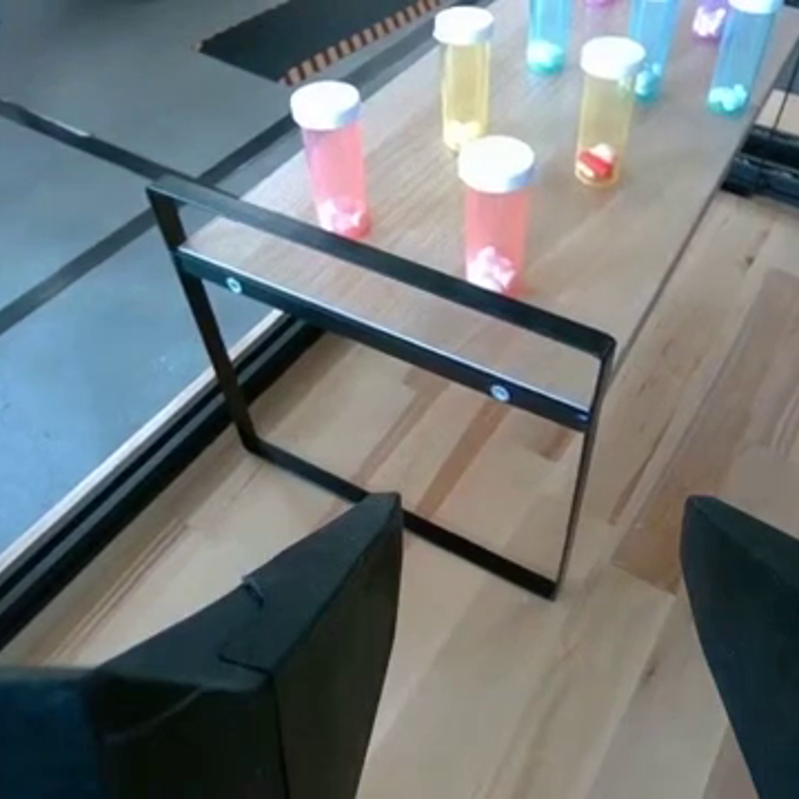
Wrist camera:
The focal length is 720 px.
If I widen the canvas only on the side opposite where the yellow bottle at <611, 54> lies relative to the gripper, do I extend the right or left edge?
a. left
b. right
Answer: a.
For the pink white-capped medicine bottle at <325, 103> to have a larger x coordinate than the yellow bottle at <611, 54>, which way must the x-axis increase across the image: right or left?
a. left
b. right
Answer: a.
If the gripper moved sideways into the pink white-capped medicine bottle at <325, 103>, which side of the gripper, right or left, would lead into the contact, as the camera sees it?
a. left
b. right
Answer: a.
